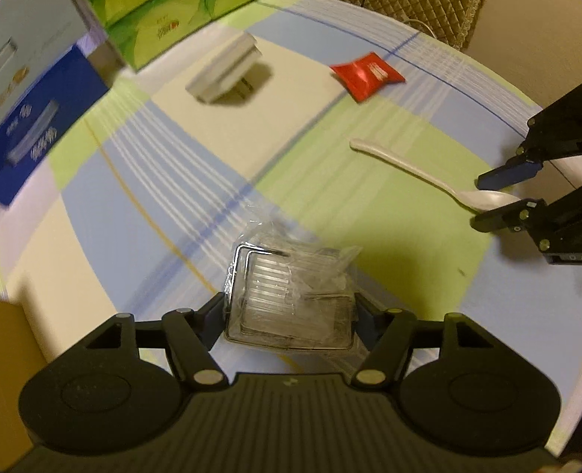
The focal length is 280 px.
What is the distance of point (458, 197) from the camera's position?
0.184 m

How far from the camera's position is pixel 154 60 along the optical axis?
0.274 meters

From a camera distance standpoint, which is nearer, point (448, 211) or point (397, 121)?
point (448, 211)

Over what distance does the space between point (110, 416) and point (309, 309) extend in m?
0.110

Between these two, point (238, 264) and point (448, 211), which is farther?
point (448, 211)

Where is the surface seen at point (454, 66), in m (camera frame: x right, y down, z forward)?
(0.191, -0.196, 0.236)

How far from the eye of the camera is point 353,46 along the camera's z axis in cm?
25.0

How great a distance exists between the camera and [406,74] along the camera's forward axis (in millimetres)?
232

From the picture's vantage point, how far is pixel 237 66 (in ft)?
0.629

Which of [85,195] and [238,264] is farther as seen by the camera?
[85,195]

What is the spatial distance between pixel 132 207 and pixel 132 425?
0.205 m

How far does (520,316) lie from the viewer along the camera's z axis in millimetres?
149

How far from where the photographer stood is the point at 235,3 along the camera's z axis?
0.937 ft

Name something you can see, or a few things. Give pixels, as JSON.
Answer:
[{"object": "clear plastic-wrapped wire rack", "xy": [292, 294]}]

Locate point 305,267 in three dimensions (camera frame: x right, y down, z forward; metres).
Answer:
(0.008, 0.016, 0.148)

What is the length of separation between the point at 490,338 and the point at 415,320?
0.031 m

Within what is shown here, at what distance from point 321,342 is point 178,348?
0.266 feet

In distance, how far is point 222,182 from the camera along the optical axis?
0.206m
